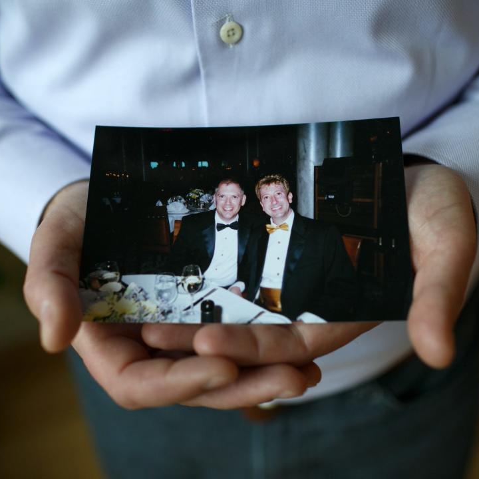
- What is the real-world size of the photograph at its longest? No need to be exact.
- 152 mm
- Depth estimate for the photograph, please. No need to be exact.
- 365 mm
